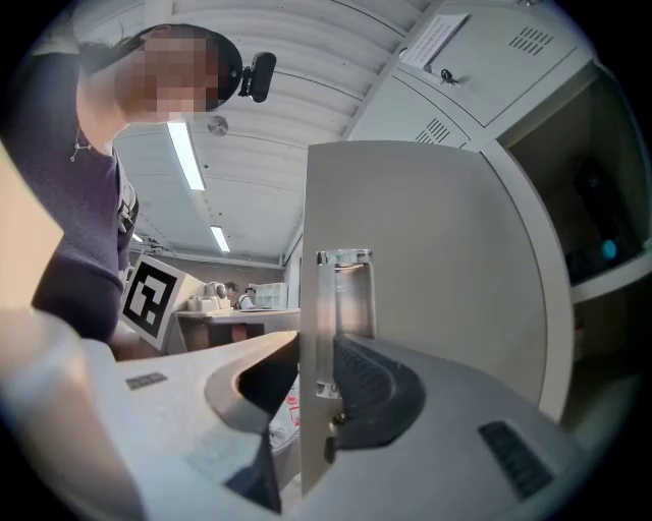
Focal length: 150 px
Input: depth of the surface at (182,197)
No need to be exact.
Output: Approx. 200 centimetres
Input: How far back from the lens is the surface at (332,129)? No need to be exact.
Output: Approx. 131 centimetres
Input: Estimate depth: the surface at (296,160). No need to be exact.
Output: Approx. 167 centimetres
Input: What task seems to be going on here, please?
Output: The gripper seems to be opening or closing a locker door.
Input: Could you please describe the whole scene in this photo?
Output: A fisheye view shows two gripper jaws with dark pads at the edge of a light grey locker door, beside its recessed metal handle. More lockers are on the right, one of them open, and a person with a device strapped to their head stands on the left. Behind them is a room with a white ceiling, strip lights, a desk and a black-and-white square marker.
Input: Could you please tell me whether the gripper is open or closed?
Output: It is partly open.
Input: Is the gap between the camera and the latch plate at (346,290) smaller than 8 centimetres? Return a boolean.
Output: False
